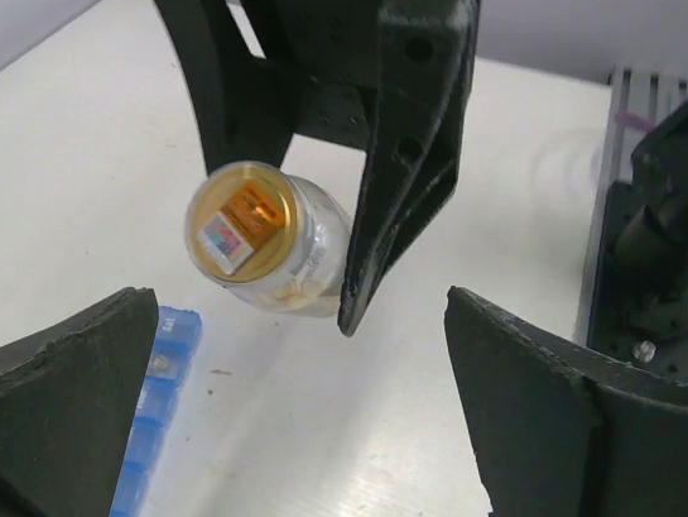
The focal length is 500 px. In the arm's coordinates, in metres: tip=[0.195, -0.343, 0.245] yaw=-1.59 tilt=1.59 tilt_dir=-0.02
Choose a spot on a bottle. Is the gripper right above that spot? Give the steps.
Bottle: pixel (266, 234)
Spot straight below the gripper: (307, 493)
Gap right in the picture: about -0.009 m
Gap up in the picture: about 0.015 m
Picture right, in the arm's axes = (cos(yaw), sin(yaw)) = (cos(-1.59), sin(-1.59)) = (-0.019, -1.000)
Picture up, in the arm's axes = (-sin(yaw), cos(yaw)) = (1.000, -0.019)
Move = gap right * picture right + gap up * picture up = -0.009 * (-0.019, -1.000) + 0.015 * (1.000, -0.019) = (0.015, 0.009) m
New position = tip + move = (0.195, -0.343) + (0.015, 0.009) = (0.210, -0.334) m
Length of the move = sqrt(0.015^2 + 0.009^2) = 0.017 m
Lined up (within 0.02 m)? 0.017 < 0.02, so yes
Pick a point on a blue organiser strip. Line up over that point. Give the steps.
Blue organiser strip: pixel (177, 339)
Spot straight below the gripper: (307, 493)
Gap right in the picture: about -0.096 m
Gap up in the picture: about 0.097 m
Picture right, in the arm's axes = (cos(yaw), sin(yaw)) = (cos(-1.59), sin(-1.59)) = (-0.019, -1.000)
Picture up, in the arm's axes = (-sin(yaw), cos(yaw)) = (1.000, -0.019)
Move = gap right * picture right + gap up * picture up = -0.096 * (-0.019, -1.000) + 0.097 * (1.000, -0.019) = (0.099, 0.094) m
New position = tip + move = (0.195, -0.343) + (0.099, 0.094) = (0.294, -0.249) m
Length of the move = sqrt(0.099^2 + 0.094^2) = 0.137 m
Lined up before the move (within 0.02 m)? 0.137 >= 0.02, so no
